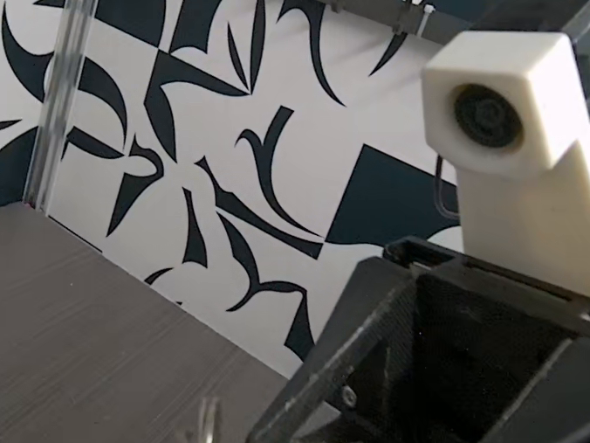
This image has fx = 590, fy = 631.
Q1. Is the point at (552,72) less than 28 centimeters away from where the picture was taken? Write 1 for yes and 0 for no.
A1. 1

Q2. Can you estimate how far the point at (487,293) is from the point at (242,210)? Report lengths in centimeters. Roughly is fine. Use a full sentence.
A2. The 3D distance between the point at (242,210) and the point at (487,293) comes to 66 centimeters.

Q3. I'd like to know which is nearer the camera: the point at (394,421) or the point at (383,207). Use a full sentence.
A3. Out of the point at (394,421) and the point at (383,207), closest to the camera is the point at (394,421).

